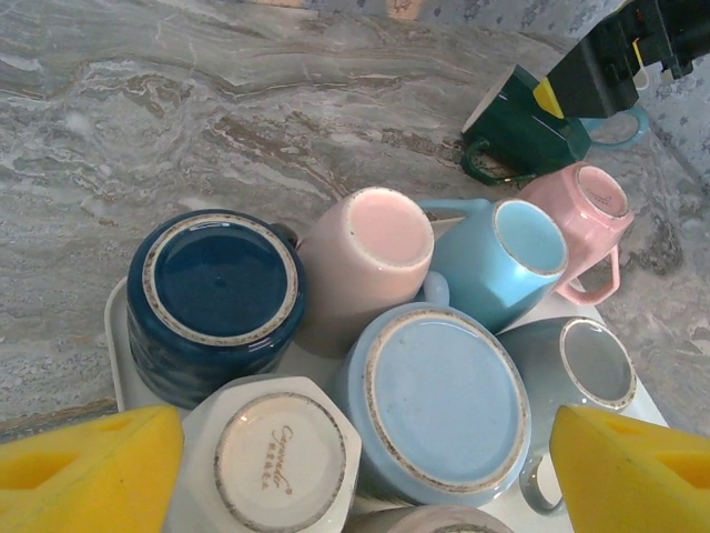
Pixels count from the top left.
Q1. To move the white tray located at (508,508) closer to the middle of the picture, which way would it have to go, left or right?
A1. left

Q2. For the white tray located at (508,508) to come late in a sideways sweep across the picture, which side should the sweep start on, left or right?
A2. left

